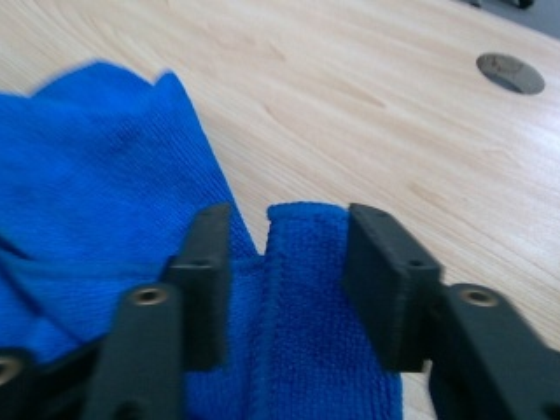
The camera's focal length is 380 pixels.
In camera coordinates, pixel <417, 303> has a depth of 7.3 centimeters.
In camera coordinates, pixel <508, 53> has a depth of 30.6 centimeters.
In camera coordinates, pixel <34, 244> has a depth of 10.1 centimeters.
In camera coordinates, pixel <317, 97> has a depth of 23.4 centimeters.
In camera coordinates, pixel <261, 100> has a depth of 22.3 centimeters.
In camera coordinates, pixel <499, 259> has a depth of 18.5 centimeters.
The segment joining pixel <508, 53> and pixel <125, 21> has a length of 28.7 centimeters.
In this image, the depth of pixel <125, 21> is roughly 24.7 centimeters.
